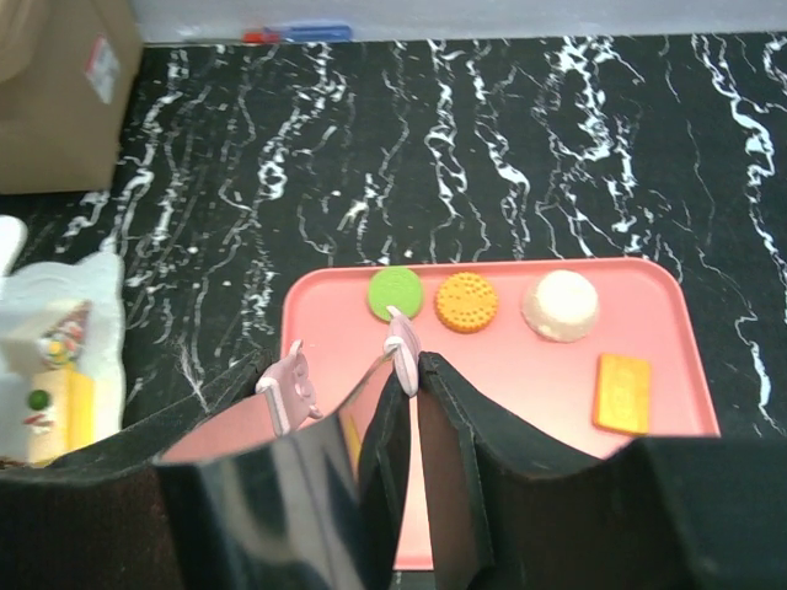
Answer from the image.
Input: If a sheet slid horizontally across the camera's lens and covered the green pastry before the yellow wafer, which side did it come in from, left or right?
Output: left
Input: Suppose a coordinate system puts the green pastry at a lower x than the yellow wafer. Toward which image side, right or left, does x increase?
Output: right
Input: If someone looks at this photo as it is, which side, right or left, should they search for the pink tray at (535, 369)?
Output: right
